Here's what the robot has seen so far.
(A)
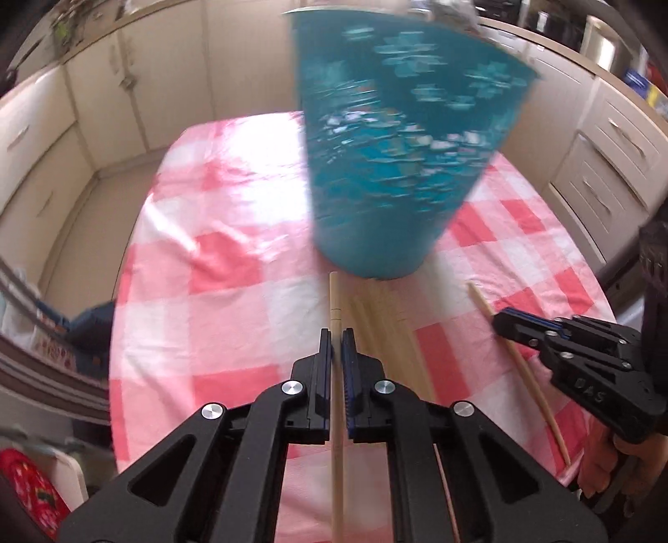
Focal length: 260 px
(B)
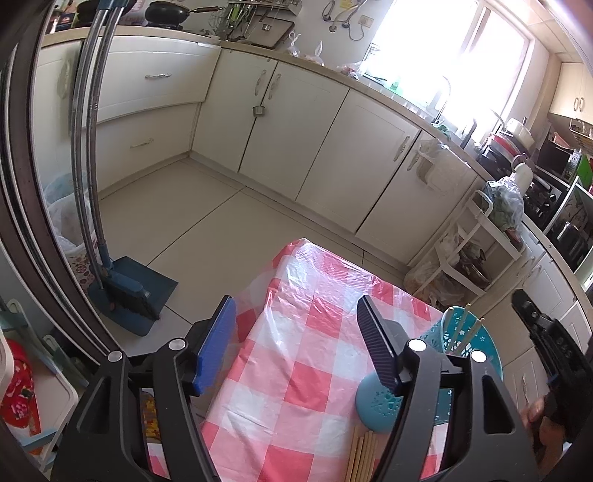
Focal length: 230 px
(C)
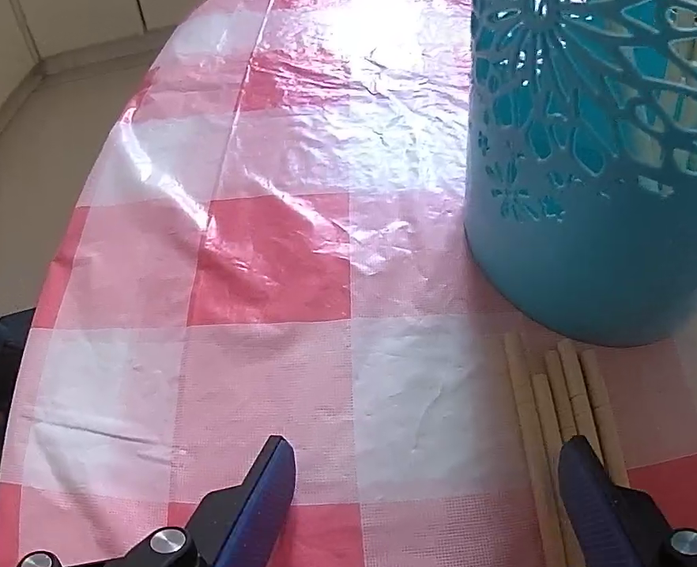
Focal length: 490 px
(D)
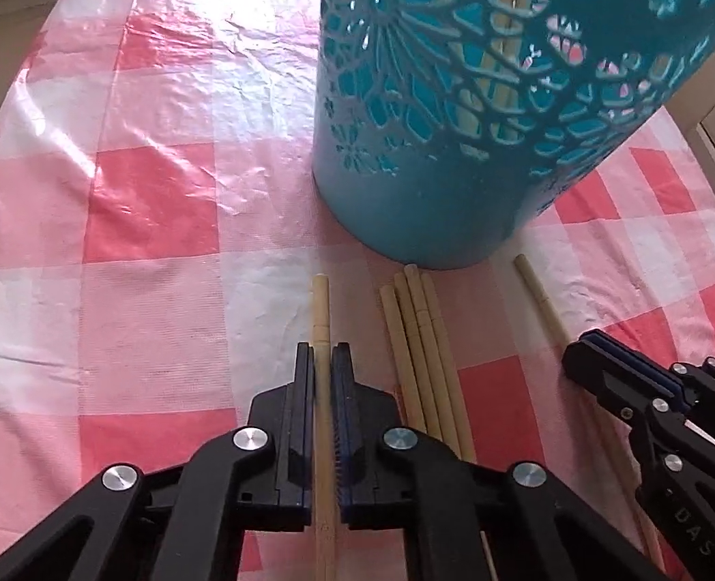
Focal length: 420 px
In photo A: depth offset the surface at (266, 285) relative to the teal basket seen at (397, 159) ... 76 mm.
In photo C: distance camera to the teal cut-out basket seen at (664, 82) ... 65 mm.
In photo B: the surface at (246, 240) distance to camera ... 992 mm.
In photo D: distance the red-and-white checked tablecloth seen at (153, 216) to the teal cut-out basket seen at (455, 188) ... 112 mm.
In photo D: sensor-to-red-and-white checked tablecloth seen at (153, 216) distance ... 148 mm.
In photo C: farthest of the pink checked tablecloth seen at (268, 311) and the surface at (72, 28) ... The surface at (72, 28).
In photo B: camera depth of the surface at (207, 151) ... 1222 mm.
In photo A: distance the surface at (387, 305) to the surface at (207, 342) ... 119 mm.
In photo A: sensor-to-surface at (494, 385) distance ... 138 mm.
